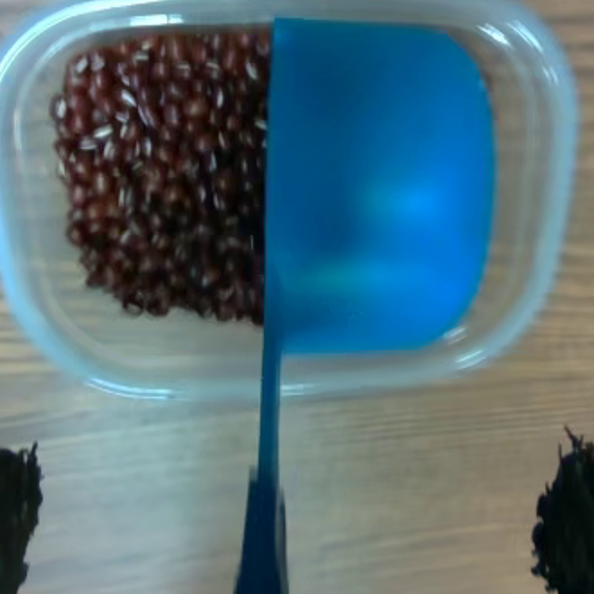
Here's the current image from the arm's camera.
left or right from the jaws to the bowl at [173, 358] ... Left
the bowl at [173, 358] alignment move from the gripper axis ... 56 mm left, 70 mm down
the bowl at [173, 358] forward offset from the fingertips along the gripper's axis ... 143 mm
